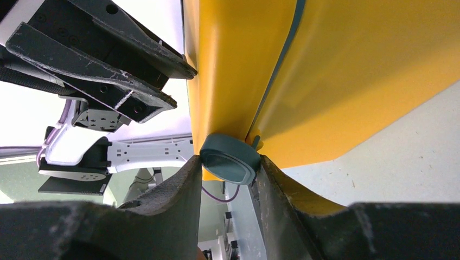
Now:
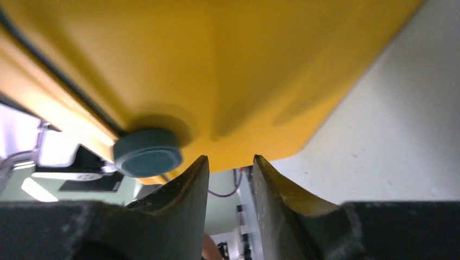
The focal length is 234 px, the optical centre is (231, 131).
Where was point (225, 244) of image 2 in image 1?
[209, 252]
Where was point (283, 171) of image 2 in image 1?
[311, 175]
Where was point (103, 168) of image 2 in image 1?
[108, 168]
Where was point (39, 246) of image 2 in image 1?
on the gripper
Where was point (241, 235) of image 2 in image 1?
[229, 243]
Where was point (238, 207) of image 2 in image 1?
[227, 214]
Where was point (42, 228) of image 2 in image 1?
on the gripper
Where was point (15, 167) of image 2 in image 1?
out of view
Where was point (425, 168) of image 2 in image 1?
out of view
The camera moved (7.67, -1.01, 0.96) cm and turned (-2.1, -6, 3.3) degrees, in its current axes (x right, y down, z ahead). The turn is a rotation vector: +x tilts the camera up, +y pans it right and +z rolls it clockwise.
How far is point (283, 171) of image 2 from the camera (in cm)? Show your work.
Match in image 1: (311, 175)
Lens distortion: small
Without the rotation = (311, 175) rotated by (2.1, 6, -3.3) degrees = (341, 162)
Parallax in x = 341 - 283 = 58 px
Pixels from centre = 341 - 231 = 110 px
Depth = (focal length * move right - pixels from centre * move ahead) / parallax = (234 * 7.67 - 110 * 0.96) / 58 = (1794.78 - 105.6) / 58 = 1689.18 / 58 = 29.1 cm
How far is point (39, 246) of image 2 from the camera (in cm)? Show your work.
Match in image 1: it moves with the camera, so can't triangulate
Estimated depth ~ 3.1 cm
